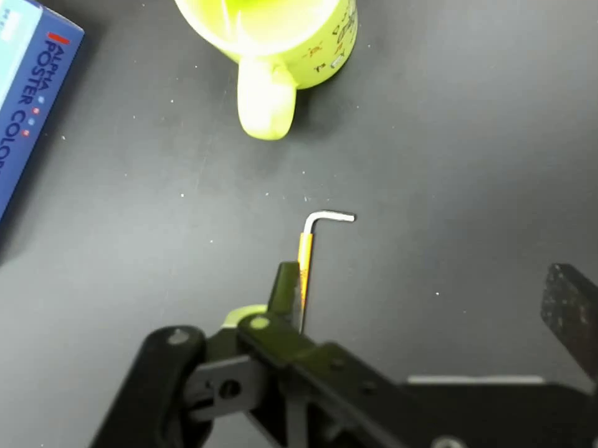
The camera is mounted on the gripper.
Compute the depth of the point at (120, 201) in camera coordinates. Use inches.
around 13.3 inches
does the point at (157, 210) exceed 5.7 inches in distance from the camera
Answer yes or no.
yes
Checking: how far is the point at (596, 372) from my camera right now? Use inches.
around 4.9 inches
Straight-line distance, the point at (253, 289) to the point at (539, 273)? Use inches.
around 7.7 inches
Please give distance of the point at (578, 387) from the point at (596, 372). Use inches.
around 8.5 inches
the camera and the point at (539, 273) less than 5 inches apart? Answer yes or no.
no
Check whether the point at (42, 284) lies at a greater depth than the point at (578, 387). Answer yes or no.
yes
What's the straight distance from the point at (120, 201) over to the point at (157, 210)? Use inches.
around 1.1 inches
